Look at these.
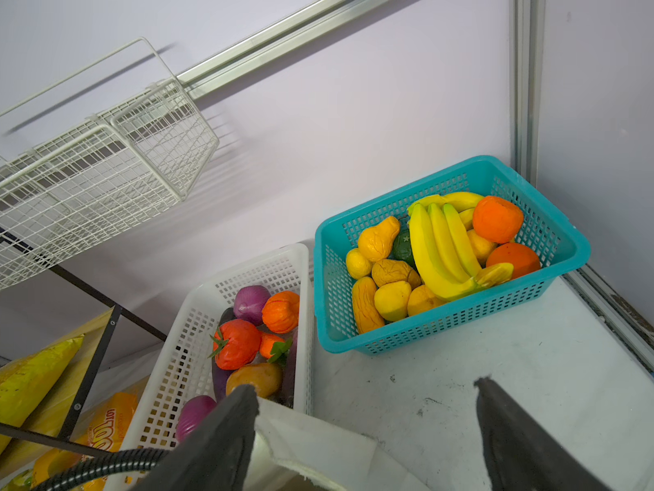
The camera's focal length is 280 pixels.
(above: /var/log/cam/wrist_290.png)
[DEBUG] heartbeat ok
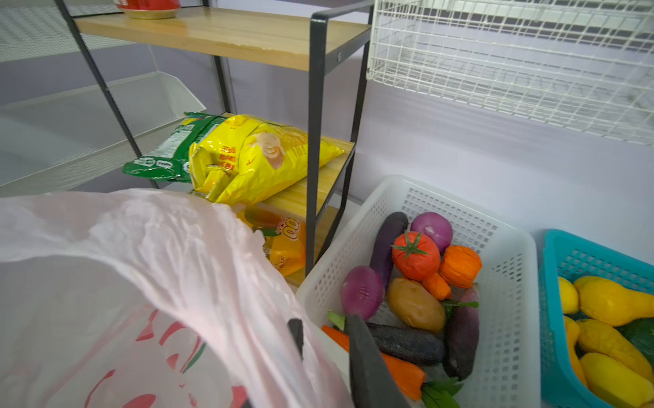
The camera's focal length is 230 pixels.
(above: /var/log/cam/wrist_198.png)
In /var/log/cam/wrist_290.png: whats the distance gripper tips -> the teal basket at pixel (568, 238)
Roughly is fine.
Approximately 35 centimetres.
